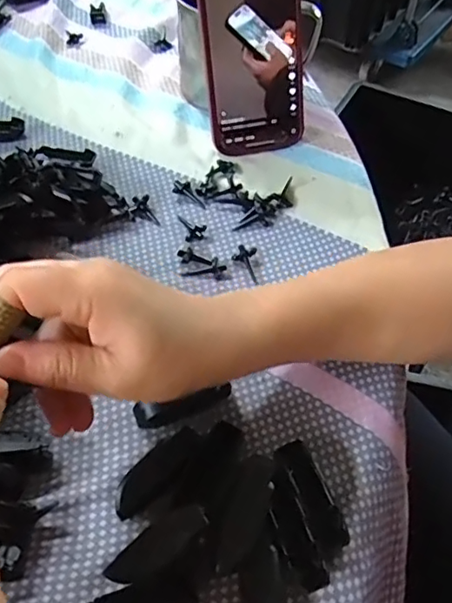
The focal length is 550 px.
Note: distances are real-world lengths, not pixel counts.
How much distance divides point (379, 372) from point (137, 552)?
0.170 m

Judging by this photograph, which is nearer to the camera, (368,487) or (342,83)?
(368,487)

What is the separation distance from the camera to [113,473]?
29.9 centimetres

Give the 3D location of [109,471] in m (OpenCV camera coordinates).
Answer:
(-0.063, 0.091, 0.300)

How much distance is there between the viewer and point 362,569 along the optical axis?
0.897 ft

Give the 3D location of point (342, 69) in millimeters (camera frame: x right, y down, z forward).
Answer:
(411, -823, 1943)

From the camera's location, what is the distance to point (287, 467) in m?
0.288

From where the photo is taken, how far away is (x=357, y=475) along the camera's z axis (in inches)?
11.70

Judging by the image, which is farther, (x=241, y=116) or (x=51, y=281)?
(x=241, y=116)

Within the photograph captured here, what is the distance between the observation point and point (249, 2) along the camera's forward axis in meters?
0.404

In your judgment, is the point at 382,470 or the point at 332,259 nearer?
the point at 382,470

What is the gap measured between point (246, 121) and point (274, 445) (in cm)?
25.9

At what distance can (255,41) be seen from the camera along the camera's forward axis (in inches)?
16.31

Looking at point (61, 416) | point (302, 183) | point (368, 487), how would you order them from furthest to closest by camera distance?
point (302, 183), point (368, 487), point (61, 416)

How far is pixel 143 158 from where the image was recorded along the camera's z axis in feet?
1.460

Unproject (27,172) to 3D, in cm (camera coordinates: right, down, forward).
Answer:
(-13.9, -9.0, 38.6)

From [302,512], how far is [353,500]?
3.2cm

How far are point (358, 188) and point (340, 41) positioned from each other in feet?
5.439

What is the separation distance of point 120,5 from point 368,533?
0.568 metres

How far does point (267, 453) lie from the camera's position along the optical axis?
307 millimetres

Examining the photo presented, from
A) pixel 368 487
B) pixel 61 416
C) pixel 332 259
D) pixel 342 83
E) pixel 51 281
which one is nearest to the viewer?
pixel 51 281

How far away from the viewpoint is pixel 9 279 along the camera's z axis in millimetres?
227

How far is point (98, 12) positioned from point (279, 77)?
254 millimetres
